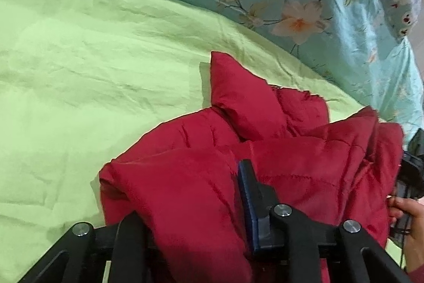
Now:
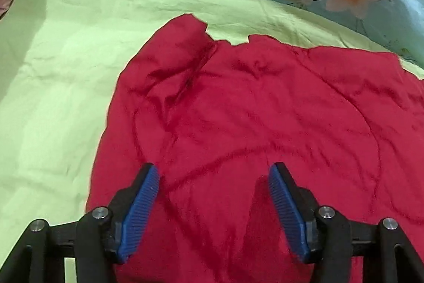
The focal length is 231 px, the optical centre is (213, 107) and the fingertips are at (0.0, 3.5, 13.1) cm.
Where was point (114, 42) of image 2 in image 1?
[77, 42]
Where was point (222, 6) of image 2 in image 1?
[184, 17]
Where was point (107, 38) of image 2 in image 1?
[68, 35]
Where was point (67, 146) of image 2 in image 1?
[34, 167]
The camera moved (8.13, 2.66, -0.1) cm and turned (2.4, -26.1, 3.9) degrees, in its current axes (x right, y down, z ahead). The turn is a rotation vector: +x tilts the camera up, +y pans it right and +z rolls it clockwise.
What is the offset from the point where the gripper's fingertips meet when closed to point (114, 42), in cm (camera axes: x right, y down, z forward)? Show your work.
Same point in image 1: (77, 42)
Lens distortion: too large to triangulate
Estimated depth ~ 26.9 cm
Right of the camera ~ -12.8 cm
Down from the camera ~ -8.3 cm
Offset = (right, down, depth) - fingertips = (-12.8, -8.3, 26.9) - (0.0, 3.5, 13.1) = (-12.8, -11.8, 13.8) cm
Would the fingertips close on that exact spot? no
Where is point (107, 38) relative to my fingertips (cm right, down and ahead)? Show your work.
Same point in image 1: (68, 35)
Lens distortion: too large to triangulate
Estimated depth ~ 27.0 cm
Right of the camera ~ -14.0 cm
Down from the camera ~ -9.0 cm
Offset = (right, down, depth) - fingertips = (-14.0, -9.0, 27.0) - (0.0, 3.5, 13.1) = (-14.0, -12.5, 13.9) cm
Would the fingertips close on that exact spot? no
